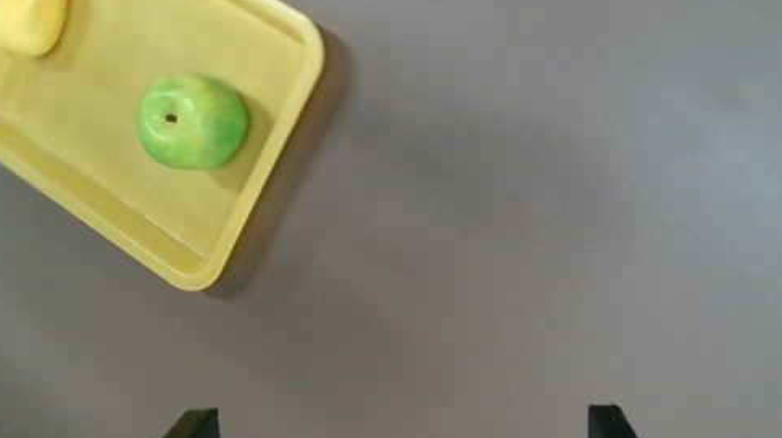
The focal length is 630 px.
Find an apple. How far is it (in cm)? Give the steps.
Position in the image: (192, 119)
Edges: (136, 122), (247, 122)
Apparent span = 247 - 136 = 111 px
True span: about 8.4 cm
Depth = focal length * true span / apparent span = 630 * 8.4 / 111 = 47.7 cm
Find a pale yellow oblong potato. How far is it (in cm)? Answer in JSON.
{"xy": [24, 7], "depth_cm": 54.3}
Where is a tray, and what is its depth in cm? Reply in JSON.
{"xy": [153, 10], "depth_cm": 56.2}
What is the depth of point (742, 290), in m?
0.460
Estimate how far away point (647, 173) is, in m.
0.470
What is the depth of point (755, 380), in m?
0.462
